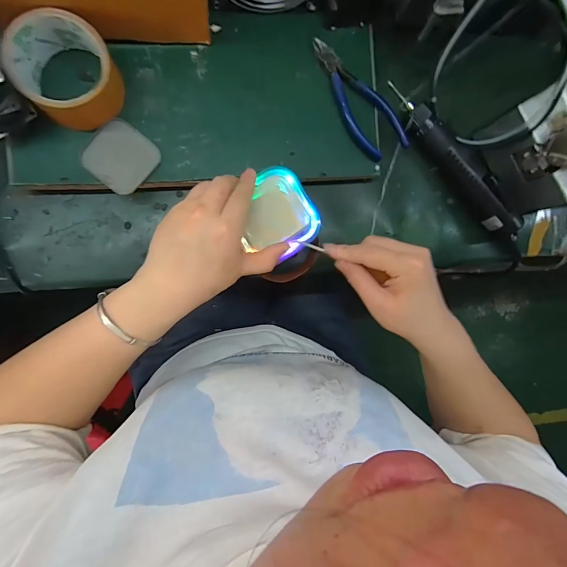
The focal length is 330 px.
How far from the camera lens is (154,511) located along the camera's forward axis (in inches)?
8.11

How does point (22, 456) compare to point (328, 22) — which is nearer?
point (22, 456)

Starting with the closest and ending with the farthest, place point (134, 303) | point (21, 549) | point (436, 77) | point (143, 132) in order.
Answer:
point (21, 549) < point (134, 303) < point (143, 132) < point (436, 77)

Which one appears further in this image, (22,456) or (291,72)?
(291,72)

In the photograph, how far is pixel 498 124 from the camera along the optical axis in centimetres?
39.0

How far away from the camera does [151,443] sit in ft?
0.790

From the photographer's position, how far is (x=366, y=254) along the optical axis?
1.010 ft

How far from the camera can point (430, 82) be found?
0.396 metres

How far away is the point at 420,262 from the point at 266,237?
147 mm

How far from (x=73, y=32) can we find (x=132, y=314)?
287 mm

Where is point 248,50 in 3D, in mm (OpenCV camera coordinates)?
(-39, -261, 366)

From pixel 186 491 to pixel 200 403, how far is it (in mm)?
66

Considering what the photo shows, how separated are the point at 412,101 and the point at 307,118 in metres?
0.138

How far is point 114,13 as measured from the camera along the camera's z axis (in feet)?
1.066

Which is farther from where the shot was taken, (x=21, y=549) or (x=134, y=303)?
(x=134, y=303)

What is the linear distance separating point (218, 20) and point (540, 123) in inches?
14.35

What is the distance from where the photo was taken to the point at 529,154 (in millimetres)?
369

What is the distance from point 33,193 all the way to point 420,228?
0.457m

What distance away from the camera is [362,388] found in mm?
309

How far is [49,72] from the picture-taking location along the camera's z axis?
0.332 meters

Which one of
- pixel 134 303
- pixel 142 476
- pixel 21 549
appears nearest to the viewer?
pixel 21 549

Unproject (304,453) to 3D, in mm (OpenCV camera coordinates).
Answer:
(17, 135, 259)

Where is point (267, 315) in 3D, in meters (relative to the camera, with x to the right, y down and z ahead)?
(-0.026, 0.054, 0.549)
